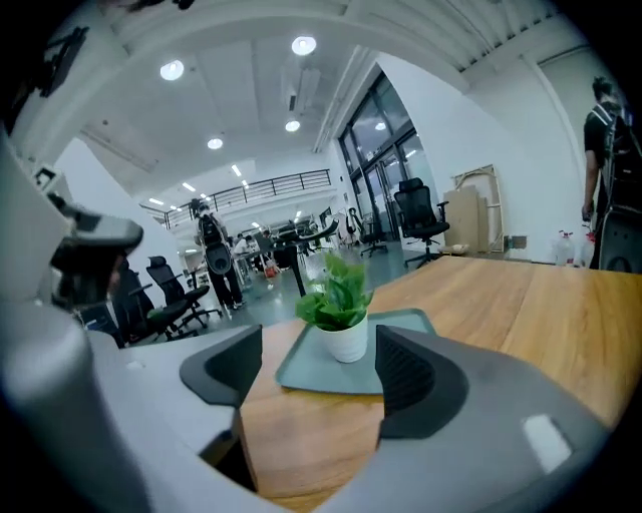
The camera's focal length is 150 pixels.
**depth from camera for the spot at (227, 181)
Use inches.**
approximately 222.9 in

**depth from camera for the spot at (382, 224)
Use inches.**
approximately 181.2 in

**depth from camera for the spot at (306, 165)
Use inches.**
approximately 239.5 in

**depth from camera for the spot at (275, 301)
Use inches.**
approximately 85.6 in

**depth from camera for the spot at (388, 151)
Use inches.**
approximately 131.6 in

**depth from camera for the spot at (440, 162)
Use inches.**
approximately 78.1 in

